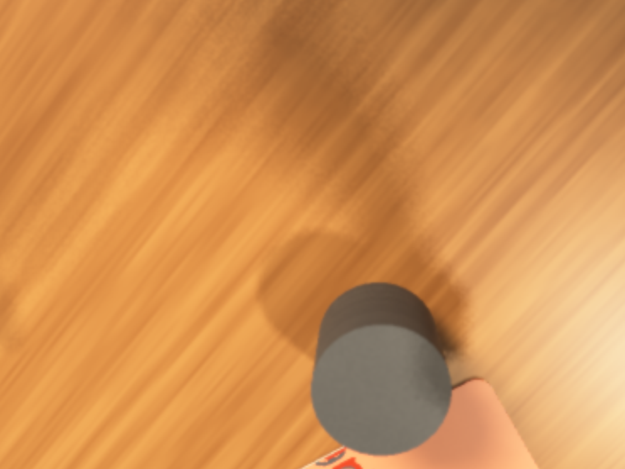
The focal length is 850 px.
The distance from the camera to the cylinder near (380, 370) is 5.2 in.
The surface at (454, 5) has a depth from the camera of 5.7 in.
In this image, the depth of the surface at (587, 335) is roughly 6.1 in.
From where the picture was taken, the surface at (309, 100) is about 5.9 in away.
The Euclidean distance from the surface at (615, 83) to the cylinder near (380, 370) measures 2.5 in.
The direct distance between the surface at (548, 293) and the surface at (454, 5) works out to 2.1 in.
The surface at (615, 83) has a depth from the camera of 5.7 in.
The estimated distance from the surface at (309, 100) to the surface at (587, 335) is 2.6 in.
